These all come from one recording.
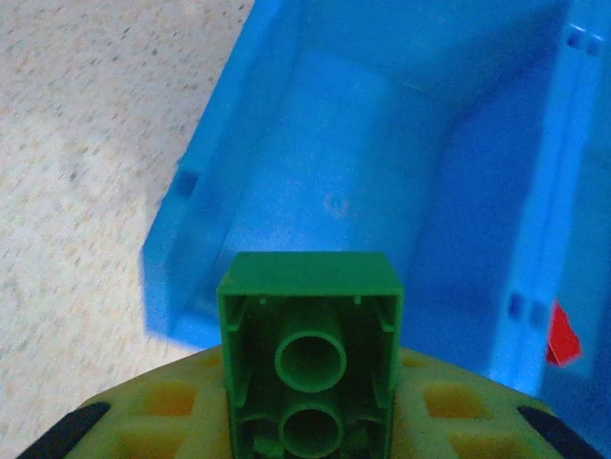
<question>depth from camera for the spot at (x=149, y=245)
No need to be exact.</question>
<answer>about 14cm</answer>
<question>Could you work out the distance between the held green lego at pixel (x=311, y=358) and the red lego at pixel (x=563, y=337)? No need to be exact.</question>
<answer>about 23cm</answer>
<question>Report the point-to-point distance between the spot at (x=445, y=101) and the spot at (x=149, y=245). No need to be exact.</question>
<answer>about 24cm</answer>
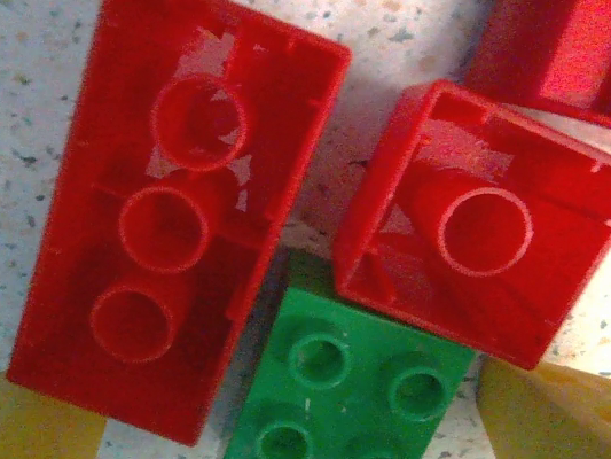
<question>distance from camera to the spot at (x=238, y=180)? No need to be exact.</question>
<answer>about 8cm</answer>
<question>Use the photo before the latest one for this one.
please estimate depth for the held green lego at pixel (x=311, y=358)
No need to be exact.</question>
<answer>about 8cm</answer>
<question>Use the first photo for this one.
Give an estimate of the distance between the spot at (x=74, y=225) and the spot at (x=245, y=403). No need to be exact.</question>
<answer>about 22cm</answer>
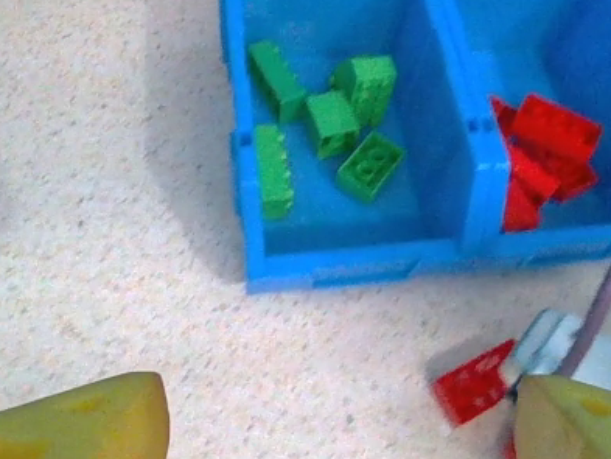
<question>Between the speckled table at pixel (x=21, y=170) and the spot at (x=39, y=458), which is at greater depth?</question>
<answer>the speckled table at pixel (x=21, y=170)</answer>
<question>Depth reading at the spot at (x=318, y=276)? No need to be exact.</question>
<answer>about 40cm</answer>
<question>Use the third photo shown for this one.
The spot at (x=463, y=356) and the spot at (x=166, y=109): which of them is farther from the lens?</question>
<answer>the spot at (x=166, y=109)</answer>
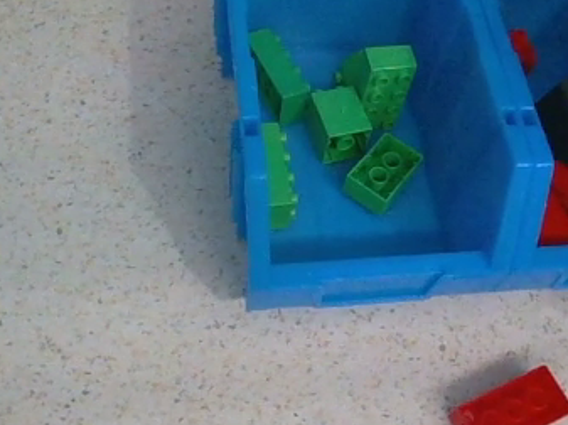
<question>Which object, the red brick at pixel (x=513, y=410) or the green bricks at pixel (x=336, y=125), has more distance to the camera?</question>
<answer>the green bricks</answer>
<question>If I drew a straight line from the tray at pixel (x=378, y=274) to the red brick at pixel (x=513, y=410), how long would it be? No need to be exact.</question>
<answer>about 11cm</answer>
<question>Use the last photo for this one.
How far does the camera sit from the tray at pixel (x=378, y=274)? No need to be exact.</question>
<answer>about 37cm</answer>
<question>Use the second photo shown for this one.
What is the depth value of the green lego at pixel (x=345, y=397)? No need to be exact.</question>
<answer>about 7cm</answer>
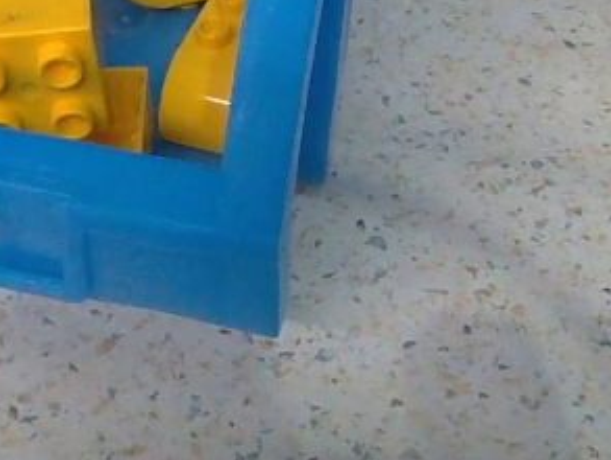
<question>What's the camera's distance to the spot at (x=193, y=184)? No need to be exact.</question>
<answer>about 14cm</answer>
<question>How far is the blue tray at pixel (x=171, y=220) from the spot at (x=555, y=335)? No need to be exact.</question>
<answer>about 10cm</answer>
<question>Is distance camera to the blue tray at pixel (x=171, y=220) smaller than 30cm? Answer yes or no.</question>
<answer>yes</answer>
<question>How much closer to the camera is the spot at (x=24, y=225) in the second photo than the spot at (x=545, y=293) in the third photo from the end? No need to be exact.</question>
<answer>37cm</answer>
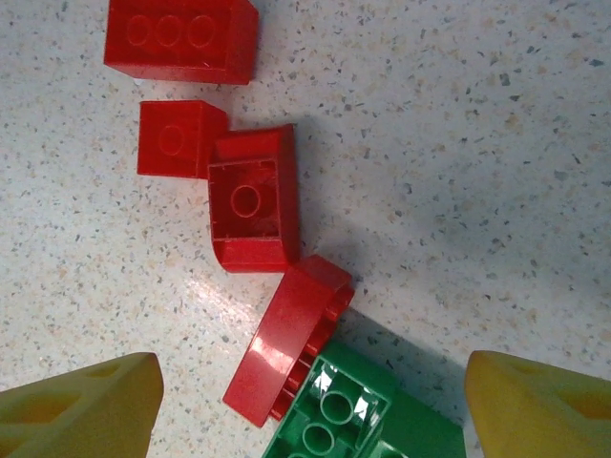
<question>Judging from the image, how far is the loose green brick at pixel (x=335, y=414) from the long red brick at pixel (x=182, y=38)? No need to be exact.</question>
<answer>about 16cm</answer>
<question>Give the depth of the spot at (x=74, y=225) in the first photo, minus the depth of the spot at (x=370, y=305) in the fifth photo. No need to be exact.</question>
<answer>4cm</answer>
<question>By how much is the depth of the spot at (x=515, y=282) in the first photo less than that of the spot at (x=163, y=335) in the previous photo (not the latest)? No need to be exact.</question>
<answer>4cm</answer>
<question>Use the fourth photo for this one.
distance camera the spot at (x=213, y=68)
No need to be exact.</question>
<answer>about 51cm</answer>
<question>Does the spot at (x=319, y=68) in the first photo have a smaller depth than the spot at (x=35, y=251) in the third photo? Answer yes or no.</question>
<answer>yes</answer>
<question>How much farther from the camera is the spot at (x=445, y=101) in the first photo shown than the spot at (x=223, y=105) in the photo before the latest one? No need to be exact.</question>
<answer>7cm</answer>
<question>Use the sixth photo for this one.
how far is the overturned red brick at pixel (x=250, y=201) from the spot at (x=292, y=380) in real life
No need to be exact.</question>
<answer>about 7cm</answer>
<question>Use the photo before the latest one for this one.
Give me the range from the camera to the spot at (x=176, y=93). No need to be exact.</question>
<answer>about 22cm</answer>
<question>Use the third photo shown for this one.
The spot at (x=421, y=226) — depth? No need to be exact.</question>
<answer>about 46cm</answer>
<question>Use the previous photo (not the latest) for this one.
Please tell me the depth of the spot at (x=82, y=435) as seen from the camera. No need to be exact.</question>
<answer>about 18cm</answer>
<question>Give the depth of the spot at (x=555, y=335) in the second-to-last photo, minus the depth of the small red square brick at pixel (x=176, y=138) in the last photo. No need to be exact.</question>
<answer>4cm</answer>
